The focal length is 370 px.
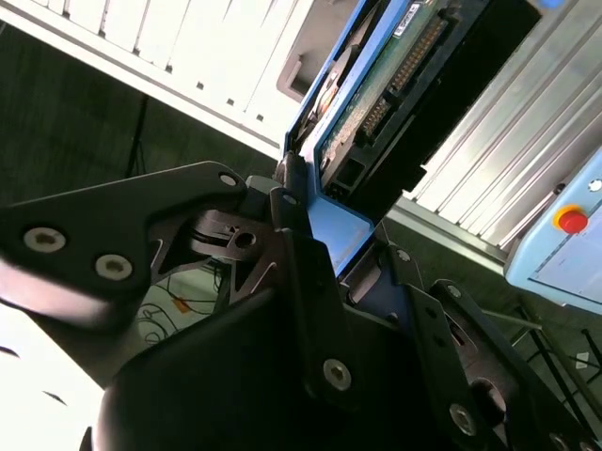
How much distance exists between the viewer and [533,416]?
0.089 m

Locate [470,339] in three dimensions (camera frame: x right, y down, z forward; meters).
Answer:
(0.052, 0.036, 0.112)

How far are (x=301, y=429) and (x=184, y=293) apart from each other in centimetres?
154.6

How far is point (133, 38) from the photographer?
0.420m

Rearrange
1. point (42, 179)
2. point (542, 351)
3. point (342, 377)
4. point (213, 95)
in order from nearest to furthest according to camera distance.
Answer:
point (342, 377), point (213, 95), point (42, 179), point (542, 351)

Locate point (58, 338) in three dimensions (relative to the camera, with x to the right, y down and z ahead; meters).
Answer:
(-0.043, 0.021, 0.066)

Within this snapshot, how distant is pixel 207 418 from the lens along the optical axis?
0.057 metres

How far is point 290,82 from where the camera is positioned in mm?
405

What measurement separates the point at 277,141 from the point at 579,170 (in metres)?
0.376

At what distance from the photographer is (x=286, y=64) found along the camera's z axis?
42.1 cm

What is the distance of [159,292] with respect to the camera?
1509mm

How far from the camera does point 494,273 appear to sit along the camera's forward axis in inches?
60.80

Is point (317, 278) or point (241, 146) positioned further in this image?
point (241, 146)

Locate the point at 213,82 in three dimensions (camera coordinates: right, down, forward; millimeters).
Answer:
(-102, -168, 443)

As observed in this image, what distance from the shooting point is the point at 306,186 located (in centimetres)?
14.1

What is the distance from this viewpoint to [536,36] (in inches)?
15.97

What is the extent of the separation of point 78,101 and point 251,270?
143.0 centimetres

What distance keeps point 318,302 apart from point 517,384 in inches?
2.42

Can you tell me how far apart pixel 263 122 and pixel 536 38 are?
0.322m

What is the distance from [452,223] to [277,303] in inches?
19.82

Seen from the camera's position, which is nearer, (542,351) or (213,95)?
(213,95)

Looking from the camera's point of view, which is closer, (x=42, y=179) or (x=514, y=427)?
(x=514, y=427)

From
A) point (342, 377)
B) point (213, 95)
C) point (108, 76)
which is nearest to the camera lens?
point (342, 377)
